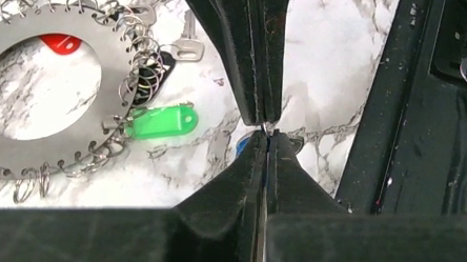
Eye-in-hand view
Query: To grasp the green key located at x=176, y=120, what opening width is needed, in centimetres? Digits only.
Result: 2.0
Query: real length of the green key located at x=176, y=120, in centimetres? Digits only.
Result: 4.6
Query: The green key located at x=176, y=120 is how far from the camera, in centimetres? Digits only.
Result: 28.9
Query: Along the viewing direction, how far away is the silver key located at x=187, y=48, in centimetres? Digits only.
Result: 32.3
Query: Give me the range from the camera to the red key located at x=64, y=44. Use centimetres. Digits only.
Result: 31.8
